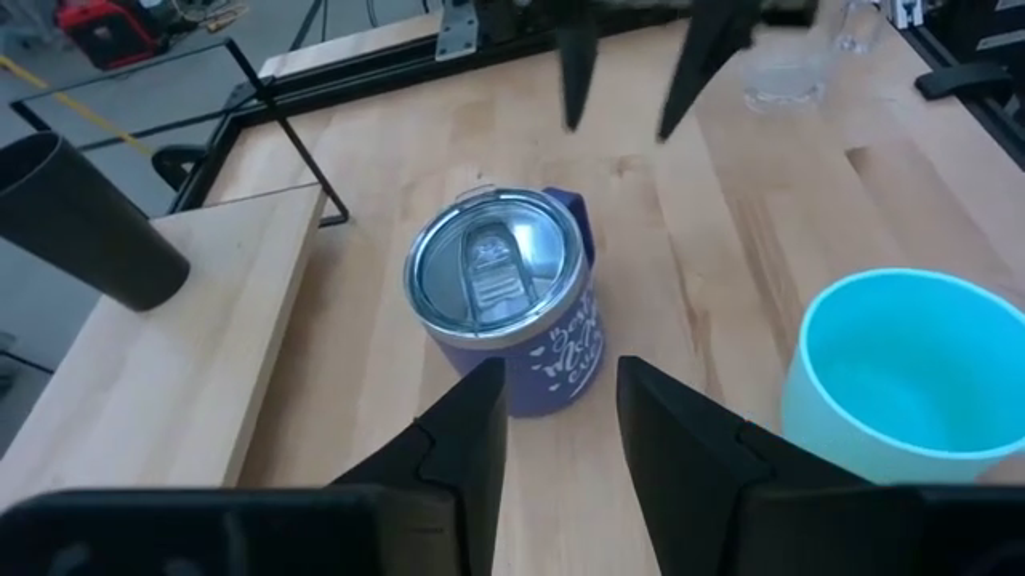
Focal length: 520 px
Prompt: Would the cyan mug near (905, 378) have a smaller row number than the dark tumbler in an image array where row 0 is the top?
A. yes B. no
Response: B

Prompt: If a plate must go to the right of both the cyan mug and the silvery lid in the image, which one must it go beside, the cyan mug or the silvery lid?
A. the silvery lid B. the cyan mug
Response: B

Prompt: Suppose the picture is drawn on a screen starting at its bottom row. Which shows up first, the silvery lid or the cyan mug?
A. the silvery lid B. the cyan mug
Response: B

Prompt: Trimming a strip off just one side edge, which side, right or left, would you crop to cut out the dark tumbler but keep the cyan mug?
A. right B. left
Response: B

Prompt: After releasing the silvery lid, which way in the camera image should the wrist move to get to the dark tumbler, left or right?
A. left B. right
Response: A

